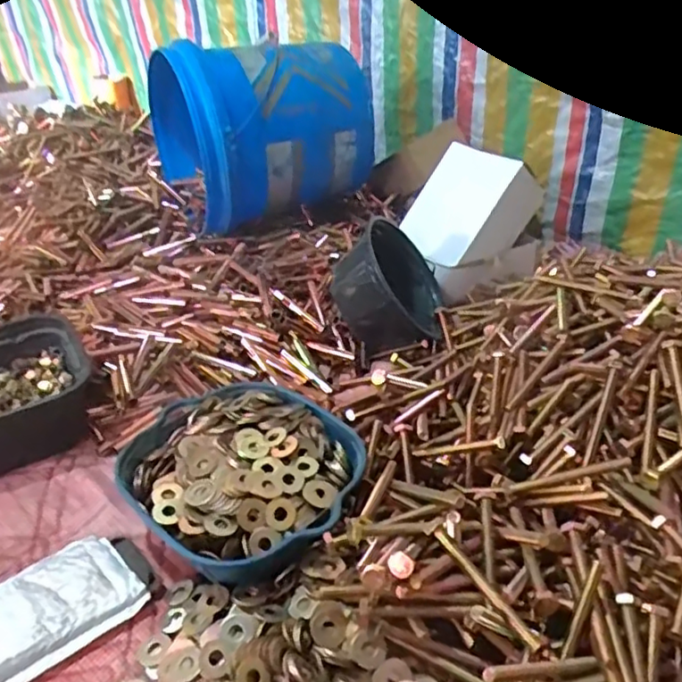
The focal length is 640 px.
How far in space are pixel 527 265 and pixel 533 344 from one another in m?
0.253

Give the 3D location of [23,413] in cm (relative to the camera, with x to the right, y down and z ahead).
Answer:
(-31.6, 7.2, 63.5)

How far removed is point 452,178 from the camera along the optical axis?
2.925 feet

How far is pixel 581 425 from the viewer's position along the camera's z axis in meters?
0.576

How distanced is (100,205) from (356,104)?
45.3cm

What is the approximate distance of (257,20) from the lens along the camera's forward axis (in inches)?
52.76

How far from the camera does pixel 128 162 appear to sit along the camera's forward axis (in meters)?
1.166

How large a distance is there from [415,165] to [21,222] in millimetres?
719

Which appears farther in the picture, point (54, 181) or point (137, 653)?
point (54, 181)

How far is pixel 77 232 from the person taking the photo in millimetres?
1018

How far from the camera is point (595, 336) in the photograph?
65.7cm

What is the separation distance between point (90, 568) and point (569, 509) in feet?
1.288

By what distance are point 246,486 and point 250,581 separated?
0.072m

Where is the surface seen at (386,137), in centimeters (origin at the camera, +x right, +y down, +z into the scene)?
(8.8, -39.6, 124.4)

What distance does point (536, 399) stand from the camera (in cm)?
60.0

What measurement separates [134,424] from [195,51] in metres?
0.493

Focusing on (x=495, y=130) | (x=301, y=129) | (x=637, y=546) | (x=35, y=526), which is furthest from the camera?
(x=495, y=130)

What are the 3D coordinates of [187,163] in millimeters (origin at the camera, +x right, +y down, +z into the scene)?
(-260, -299, 1078)

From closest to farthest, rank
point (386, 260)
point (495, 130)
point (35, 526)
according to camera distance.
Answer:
point (35, 526) → point (386, 260) → point (495, 130)

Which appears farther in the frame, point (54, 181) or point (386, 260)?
point (54, 181)

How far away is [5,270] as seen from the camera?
40.21 inches

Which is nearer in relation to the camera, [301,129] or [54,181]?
[301,129]

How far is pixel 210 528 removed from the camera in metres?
0.487
